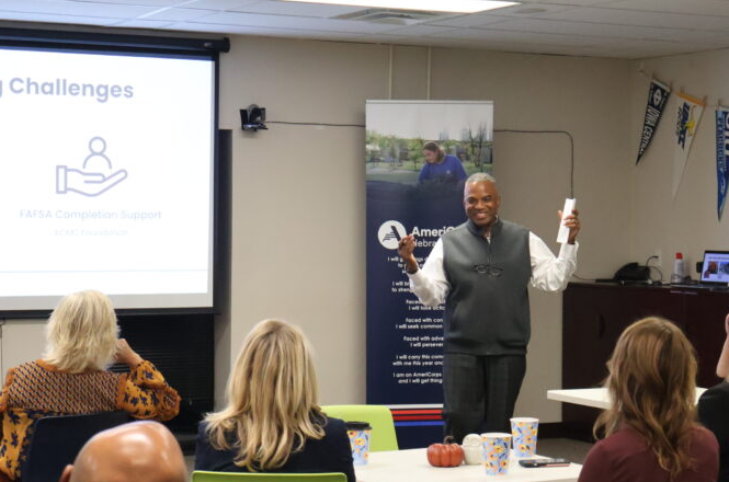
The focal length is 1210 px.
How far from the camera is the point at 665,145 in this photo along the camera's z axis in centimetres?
868

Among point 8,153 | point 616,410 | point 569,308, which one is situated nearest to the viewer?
point 616,410

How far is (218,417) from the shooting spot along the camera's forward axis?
3.22 meters

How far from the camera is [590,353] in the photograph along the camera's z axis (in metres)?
8.59

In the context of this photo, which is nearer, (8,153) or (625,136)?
(8,153)

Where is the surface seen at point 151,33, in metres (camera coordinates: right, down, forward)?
(-1.34, -1.31, 7.60)

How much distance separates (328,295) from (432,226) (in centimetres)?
86

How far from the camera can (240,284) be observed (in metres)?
7.94

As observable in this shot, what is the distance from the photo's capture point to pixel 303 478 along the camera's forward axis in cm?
312

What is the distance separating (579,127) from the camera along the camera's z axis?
885cm

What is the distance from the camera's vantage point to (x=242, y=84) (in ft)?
25.8

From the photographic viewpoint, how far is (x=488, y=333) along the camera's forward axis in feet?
18.4

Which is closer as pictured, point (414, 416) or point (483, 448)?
point (483, 448)

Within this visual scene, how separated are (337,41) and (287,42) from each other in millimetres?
341

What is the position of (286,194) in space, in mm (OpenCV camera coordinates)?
(-519, -311, 8052)

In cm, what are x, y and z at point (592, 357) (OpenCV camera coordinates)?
(162, 83, 857)

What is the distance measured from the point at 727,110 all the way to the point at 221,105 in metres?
3.37

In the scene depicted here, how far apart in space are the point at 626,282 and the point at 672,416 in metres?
5.66

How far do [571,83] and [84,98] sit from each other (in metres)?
3.51

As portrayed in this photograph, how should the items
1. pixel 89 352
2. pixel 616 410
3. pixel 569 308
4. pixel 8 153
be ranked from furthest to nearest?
1. pixel 569 308
2. pixel 8 153
3. pixel 89 352
4. pixel 616 410

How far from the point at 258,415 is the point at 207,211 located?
4764 millimetres

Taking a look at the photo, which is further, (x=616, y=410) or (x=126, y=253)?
(x=126, y=253)

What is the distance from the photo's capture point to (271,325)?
3298 mm
